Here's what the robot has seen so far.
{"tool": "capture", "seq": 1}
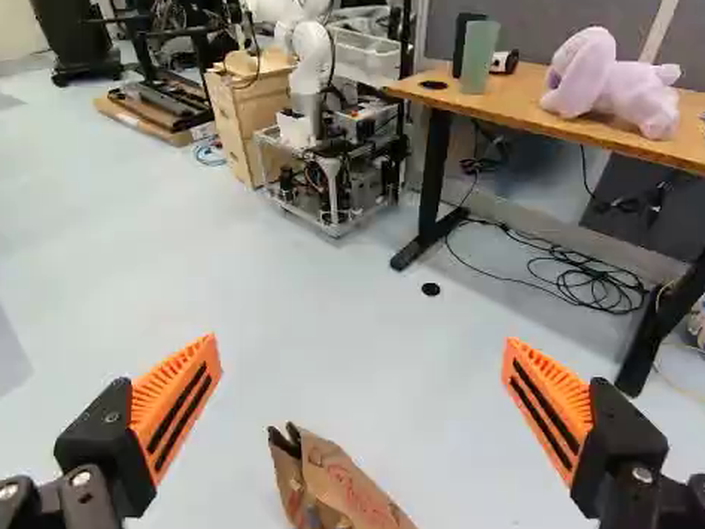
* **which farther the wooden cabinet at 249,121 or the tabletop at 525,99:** wooden cabinet
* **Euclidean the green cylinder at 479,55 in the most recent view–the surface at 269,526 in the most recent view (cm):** 138
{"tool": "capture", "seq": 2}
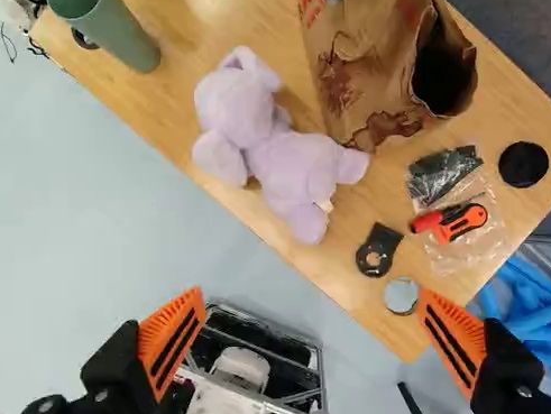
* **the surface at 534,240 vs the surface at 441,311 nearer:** surface at 441,311
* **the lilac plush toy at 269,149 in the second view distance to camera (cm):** 44
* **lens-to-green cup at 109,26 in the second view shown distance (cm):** 47
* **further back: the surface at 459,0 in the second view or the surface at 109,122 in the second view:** surface at 109,122 in the second view
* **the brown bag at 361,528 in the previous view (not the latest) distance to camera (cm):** 58
